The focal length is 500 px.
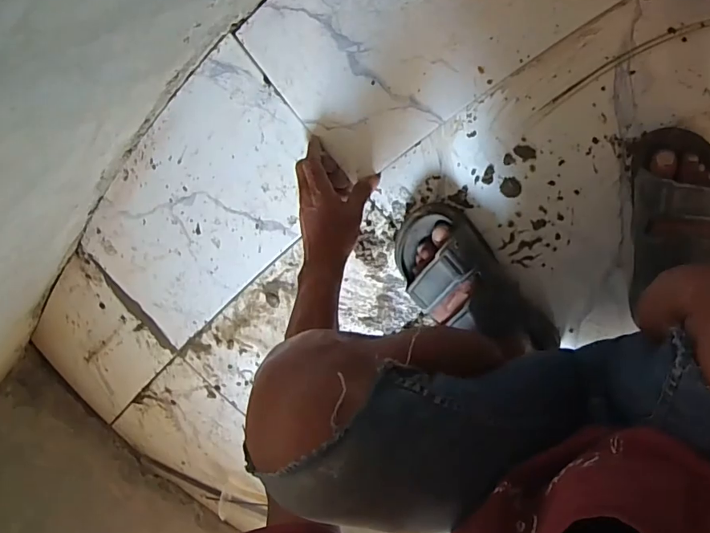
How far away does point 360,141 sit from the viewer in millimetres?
562

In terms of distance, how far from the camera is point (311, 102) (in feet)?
1.824

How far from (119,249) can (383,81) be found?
1.816 ft

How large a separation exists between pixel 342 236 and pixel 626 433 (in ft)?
1.169

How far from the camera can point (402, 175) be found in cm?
57.3

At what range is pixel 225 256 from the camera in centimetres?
72.0

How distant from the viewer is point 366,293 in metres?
0.677

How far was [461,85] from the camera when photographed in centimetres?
49.1

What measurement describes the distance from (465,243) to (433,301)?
0.277ft

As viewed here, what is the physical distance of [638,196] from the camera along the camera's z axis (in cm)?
46.9

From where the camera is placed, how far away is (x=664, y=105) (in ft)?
1.419

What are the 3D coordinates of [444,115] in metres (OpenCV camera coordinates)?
(0.093, -0.164, 0.515)

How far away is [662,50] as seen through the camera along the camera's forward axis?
40.3cm

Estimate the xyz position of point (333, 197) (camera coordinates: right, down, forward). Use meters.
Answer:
(-0.025, -0.075, 0.544)

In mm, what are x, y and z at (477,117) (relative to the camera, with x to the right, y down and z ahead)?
(130, -162, 509)

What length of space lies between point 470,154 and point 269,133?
0.252 m

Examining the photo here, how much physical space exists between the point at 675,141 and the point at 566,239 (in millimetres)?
178
